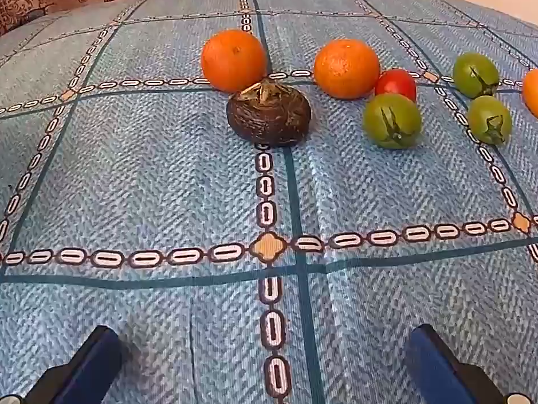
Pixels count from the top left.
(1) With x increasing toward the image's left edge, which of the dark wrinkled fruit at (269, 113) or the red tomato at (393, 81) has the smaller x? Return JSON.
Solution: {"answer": "the red tomato"}
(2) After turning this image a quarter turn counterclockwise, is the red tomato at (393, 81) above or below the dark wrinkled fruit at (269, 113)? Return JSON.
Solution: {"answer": "above"}
